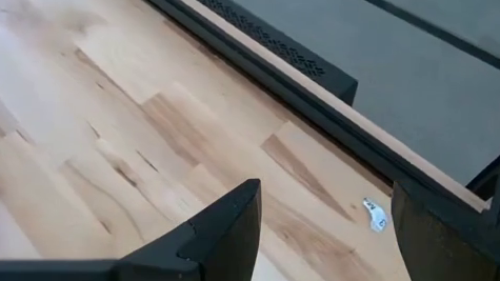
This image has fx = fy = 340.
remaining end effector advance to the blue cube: not in view
